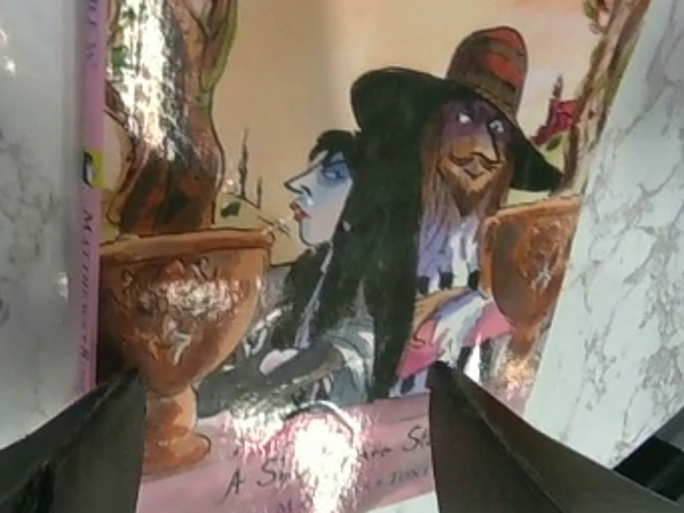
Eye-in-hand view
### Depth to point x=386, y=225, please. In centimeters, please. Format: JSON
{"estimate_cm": 17.0}

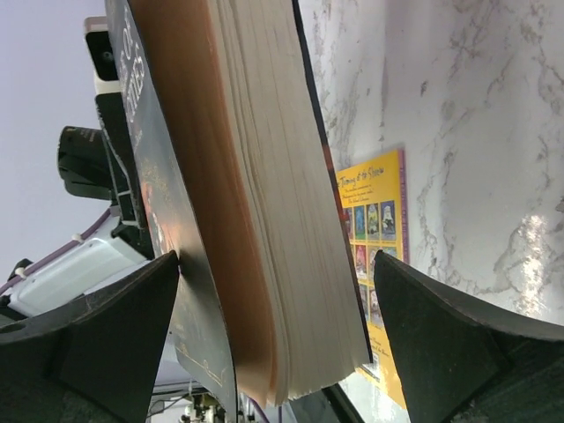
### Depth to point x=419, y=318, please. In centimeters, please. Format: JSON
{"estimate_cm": 10.0}

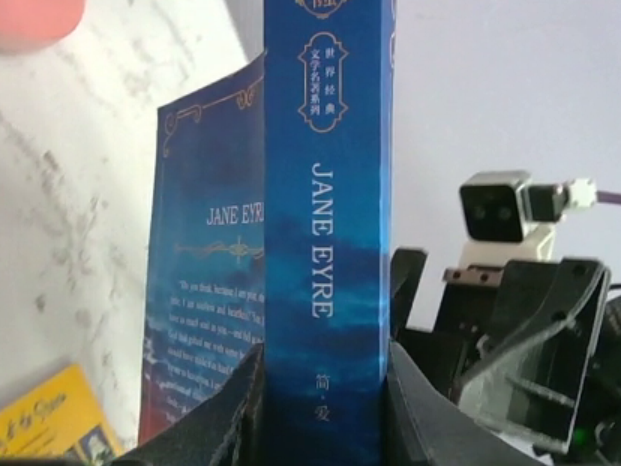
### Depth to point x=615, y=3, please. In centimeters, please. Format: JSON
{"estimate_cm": 68.5}

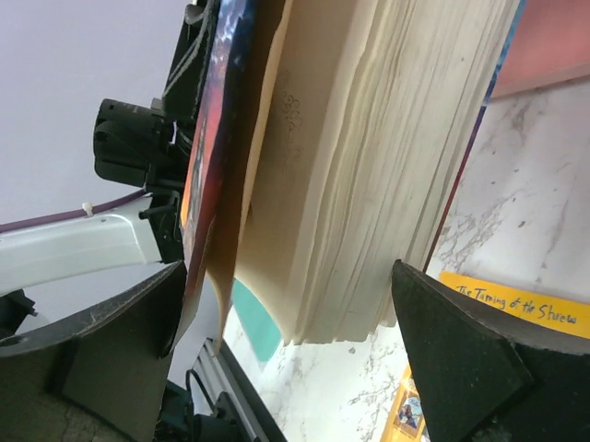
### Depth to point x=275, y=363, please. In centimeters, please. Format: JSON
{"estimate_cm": 54.6}

